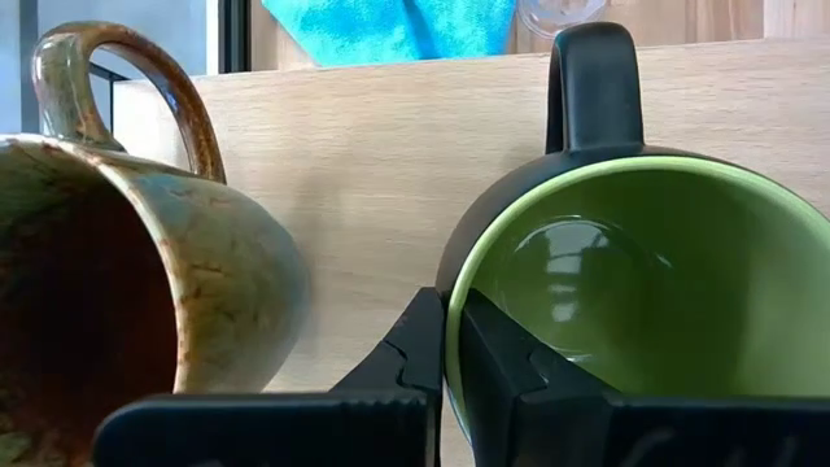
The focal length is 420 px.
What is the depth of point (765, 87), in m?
0.175
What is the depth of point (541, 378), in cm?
6.2
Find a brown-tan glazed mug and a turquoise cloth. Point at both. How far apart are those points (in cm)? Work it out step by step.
Brown-tan glazed mug: pixel (153, 276), depth: about 18.5 cm
Turquoise cloth: pixel (346, 31), depth: about 32.2 cm
Difference across the image: about 18.7 cm
Depth difference = 32.2 - 18.5 = 13.7 cm
Total distance = sqrt(difference across the image^2 + depth difference^2) = sqrt(18.7^2 + 13.7^2) = 23.2 cm
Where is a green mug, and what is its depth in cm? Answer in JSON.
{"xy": [638, 247], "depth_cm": 14.0}
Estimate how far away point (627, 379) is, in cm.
13.6
